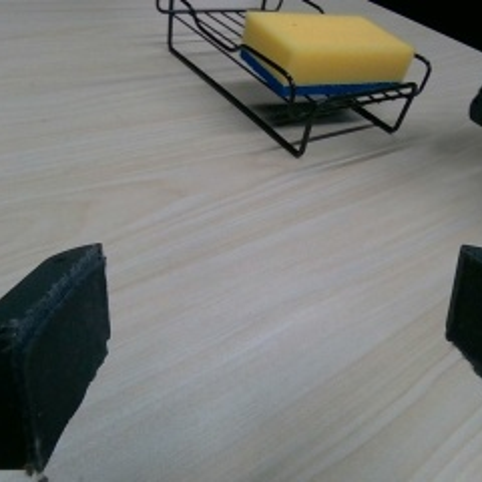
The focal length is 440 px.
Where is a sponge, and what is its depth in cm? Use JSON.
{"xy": [336, 53], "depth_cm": 29.4}
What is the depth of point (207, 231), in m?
0.242
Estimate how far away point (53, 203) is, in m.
0.237
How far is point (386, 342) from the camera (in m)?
0.207
